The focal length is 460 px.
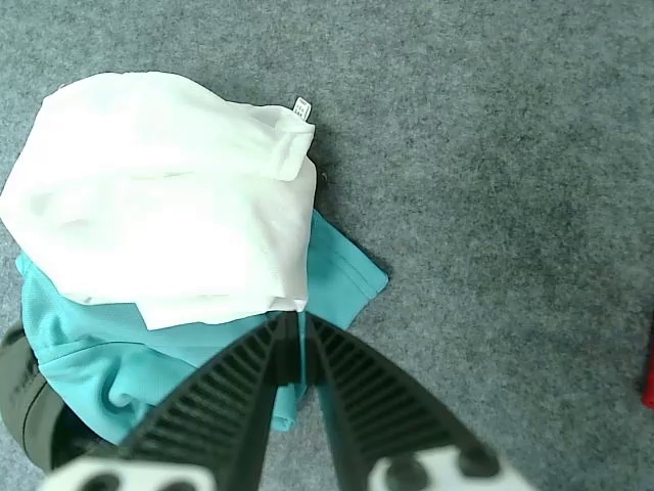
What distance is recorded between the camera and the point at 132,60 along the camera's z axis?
0.922ft

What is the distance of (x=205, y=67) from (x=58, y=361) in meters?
0.18

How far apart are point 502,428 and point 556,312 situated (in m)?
0.07

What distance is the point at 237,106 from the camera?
0.812ft

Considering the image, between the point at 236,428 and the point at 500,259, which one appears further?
the point at 500,259

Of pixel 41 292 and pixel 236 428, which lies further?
pixel 41 292

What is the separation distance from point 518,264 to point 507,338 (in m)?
0.04

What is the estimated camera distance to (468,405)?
27.3cm

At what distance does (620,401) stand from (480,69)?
20.9 centimetres

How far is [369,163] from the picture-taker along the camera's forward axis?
27.3 cm

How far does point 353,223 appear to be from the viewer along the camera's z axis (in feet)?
0.90

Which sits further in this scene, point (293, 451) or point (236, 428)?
point (293, 451)

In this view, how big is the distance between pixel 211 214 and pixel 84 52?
0.15 metres

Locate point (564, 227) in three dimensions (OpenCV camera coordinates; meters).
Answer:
(0.140, -0.008, 0.268)

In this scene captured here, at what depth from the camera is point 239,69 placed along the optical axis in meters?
0.28

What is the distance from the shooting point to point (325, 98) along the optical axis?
0.27 meters

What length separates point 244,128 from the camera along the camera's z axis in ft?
0.73

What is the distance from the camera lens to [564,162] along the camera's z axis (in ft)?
0.87

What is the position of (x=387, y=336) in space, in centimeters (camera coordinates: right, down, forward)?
(4.0, 5.6, 27.5)

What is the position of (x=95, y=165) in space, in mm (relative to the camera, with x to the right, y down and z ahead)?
(-103, -35, 215)

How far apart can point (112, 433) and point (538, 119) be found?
0.928 feet
